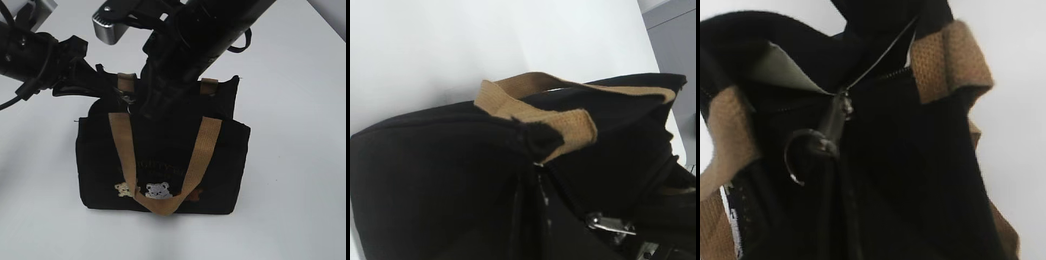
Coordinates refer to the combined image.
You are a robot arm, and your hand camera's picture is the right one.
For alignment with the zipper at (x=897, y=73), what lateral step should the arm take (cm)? Right: 2.2 centimetres.
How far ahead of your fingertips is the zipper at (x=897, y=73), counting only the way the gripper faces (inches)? 1.0 inches.
